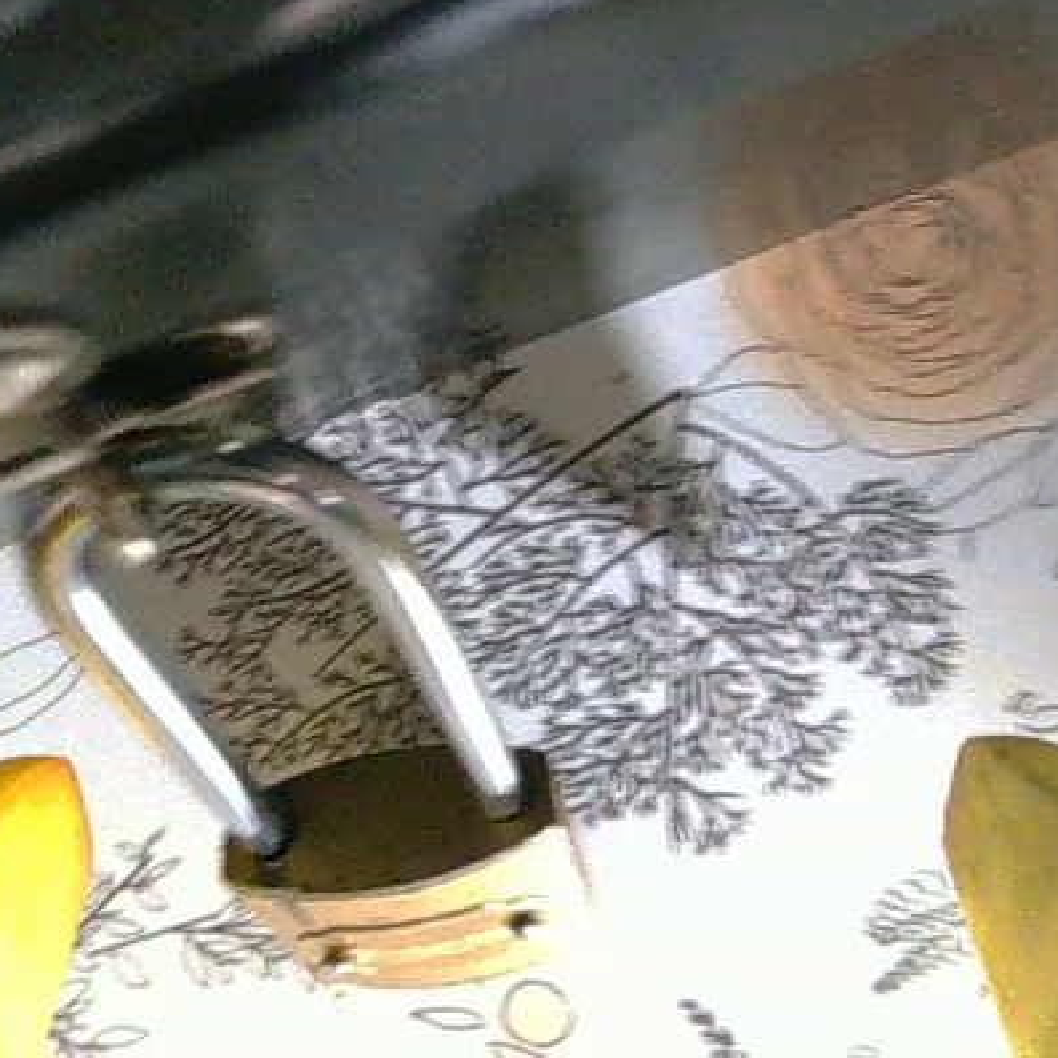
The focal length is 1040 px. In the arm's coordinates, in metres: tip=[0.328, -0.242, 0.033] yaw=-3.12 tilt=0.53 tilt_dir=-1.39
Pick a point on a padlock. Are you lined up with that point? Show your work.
Padlock: pixel (406, 870)
Where the gripper would land: (514, 799)
Error right in the picture ≈ -0.009 m
Error up in the picture ≈ -0.004 m
Picture right, in the arm's axes = (cos(yaw), sin(yaw)) = (cos(-3.12), sin(-3.12)) = (-1.000, -0.022)
Picture up, in the arm's axes = (-sin(yaw), cos(yaw)) = (0.022, -1.000)
Move = error right × picture right + error up × picture up = -0.009 × (-1.000, -0.022) + (-0.004) × (0.022, -1.000) = (0.009, 0.004) m
New position = tip + move = (0.328, -0.242) + (0.009, 0.004) = (0.337, -0.238) m
Distance to move = √(0.009² + 0.004²) = 0.010 m
Lined up (within 0.02 m)? 0.010 < 0.02, so yes
